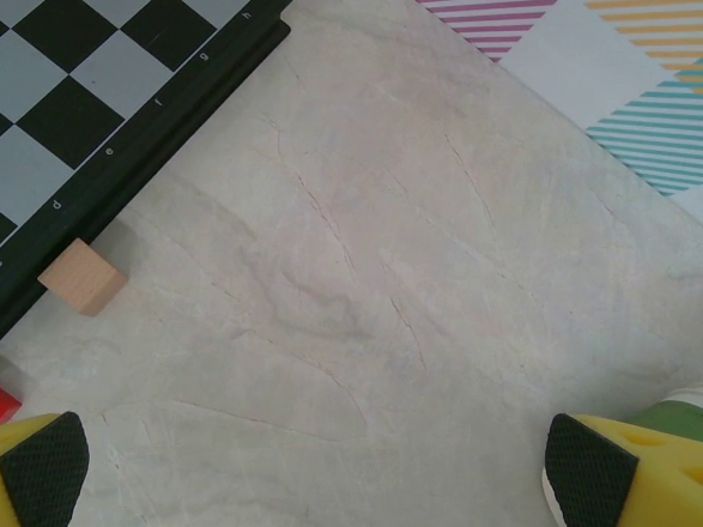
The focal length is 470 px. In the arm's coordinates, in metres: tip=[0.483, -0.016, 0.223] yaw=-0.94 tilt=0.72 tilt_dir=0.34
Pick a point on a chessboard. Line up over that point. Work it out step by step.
Chessboard: at (76, 78)
Going straight down, the gripper lands at: (234, 394)
Error right in the image ≈ -0.095 m
Error up in the image ≈ 0.171 m
Image right, in the arm's axes = (cos(yaw), sin(yaw)) = (cos(-0.94), sin(-0.94)) = (0.590, -0.808)
Image up, in the arm's axes = (-sin(yaw), cos(yaw)) = (0.808, 0.590)
Move = error right * image right + error up * image up = -0.095 * (0.590, -0.808) + 0.171 * (0.808, 0.590) = (0.082, 0.178) m
Target = tip + move = (0.483, -0.016) + (0.082, 0.178) = (0.565, 0.162) m
Distance to move = sqrt(0.082^2 + 0.178^2) = 0.196 m
Already lined up (within 0.02 m)? 0.196 >= 0.02, so no
